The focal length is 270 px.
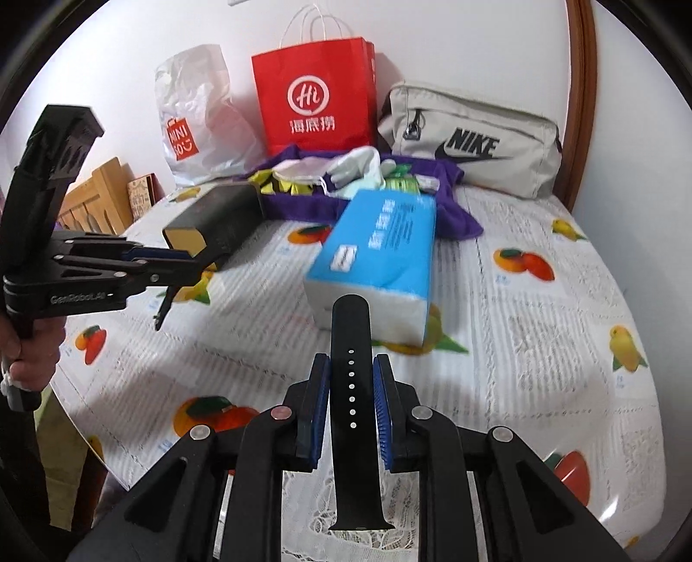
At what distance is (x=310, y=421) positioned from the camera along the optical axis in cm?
7.8

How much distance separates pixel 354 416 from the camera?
10.5cm

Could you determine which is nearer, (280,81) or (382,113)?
(280,81)

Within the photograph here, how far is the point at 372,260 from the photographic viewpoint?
0.186 meters

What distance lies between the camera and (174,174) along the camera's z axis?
512 mm

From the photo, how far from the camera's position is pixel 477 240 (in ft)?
0.966

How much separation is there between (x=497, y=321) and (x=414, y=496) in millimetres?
160

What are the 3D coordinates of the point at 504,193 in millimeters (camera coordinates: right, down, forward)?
(279, -186, 406)

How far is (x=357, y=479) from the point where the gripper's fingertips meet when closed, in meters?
0.055

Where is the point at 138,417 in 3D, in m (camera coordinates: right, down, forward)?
(-0.184, 0.106, 0.156)

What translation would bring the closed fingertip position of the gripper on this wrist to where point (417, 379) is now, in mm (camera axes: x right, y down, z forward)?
(46, 25, 51)

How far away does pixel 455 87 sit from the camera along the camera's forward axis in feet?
1.393

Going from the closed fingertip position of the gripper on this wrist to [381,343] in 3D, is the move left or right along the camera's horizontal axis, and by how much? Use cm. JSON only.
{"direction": "right", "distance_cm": 2.2}

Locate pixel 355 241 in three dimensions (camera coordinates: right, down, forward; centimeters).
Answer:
(0.3, -4.1, 20.5)

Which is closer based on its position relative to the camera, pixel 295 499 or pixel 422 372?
pixel 295 499

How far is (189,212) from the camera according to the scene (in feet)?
0.885

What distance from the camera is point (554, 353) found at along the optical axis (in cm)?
17.9

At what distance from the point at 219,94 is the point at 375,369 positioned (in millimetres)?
586

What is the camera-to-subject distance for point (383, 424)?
3.20 inches

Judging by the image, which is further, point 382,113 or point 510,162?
point 382,113

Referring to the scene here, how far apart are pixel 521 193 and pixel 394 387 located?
473 mm

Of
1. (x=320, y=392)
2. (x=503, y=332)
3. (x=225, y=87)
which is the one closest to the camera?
(x=320, y=392)

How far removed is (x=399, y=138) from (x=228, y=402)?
0.481 meters

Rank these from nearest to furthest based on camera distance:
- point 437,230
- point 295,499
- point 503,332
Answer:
point 295,499 < point 503,332 < point 437,230

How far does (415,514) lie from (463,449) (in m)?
0.095

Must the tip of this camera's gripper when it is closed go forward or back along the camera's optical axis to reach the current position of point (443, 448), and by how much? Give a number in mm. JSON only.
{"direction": "back", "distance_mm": 67}

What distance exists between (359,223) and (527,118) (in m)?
0.419
